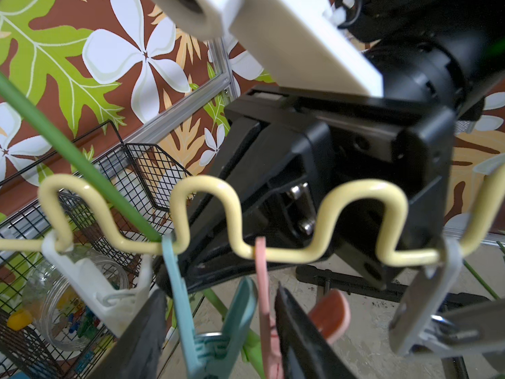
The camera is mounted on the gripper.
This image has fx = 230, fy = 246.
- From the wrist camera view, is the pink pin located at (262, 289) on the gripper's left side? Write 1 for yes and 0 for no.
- 0
